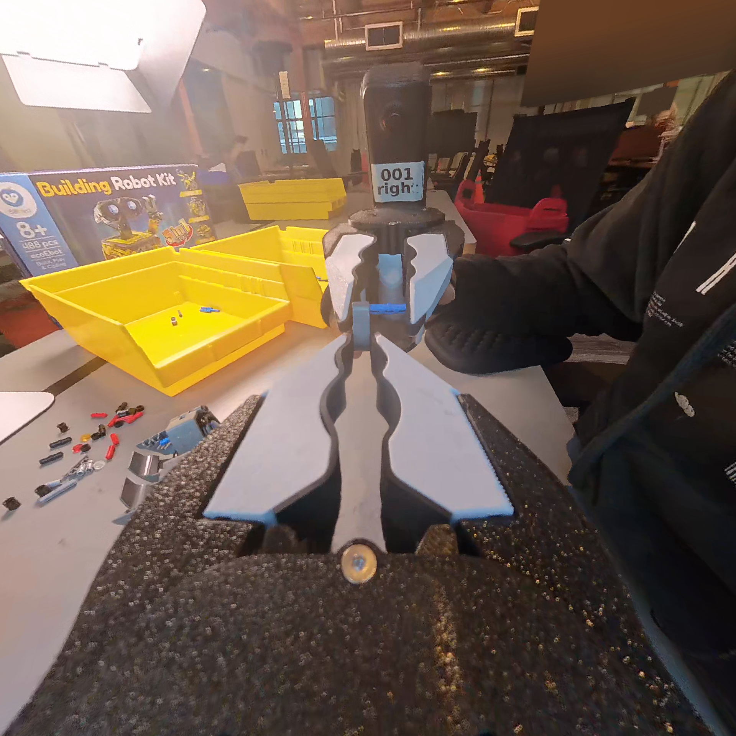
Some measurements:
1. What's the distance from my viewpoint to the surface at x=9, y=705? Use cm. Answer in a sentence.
The surface at x=9, y=705 sits 15.8 cm from the camera.
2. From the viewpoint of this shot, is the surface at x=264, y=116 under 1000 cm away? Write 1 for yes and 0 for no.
1
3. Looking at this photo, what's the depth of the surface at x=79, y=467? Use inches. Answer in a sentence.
The surface at x=79, y=467 lies at roughly 11.0 in from the camera.
